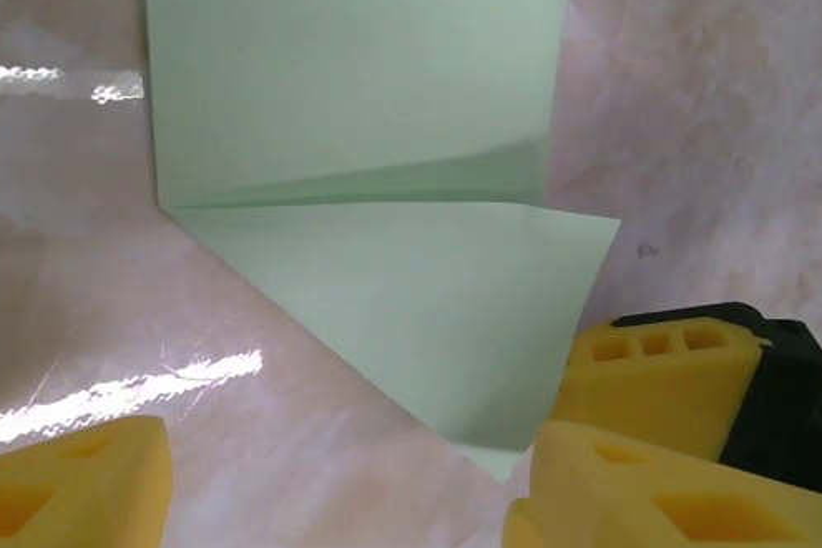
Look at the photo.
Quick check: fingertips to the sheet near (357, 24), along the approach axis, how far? 58 millimeters.
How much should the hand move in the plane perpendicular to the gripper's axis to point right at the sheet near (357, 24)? Right 1 millimeter / up 49 millimeters.
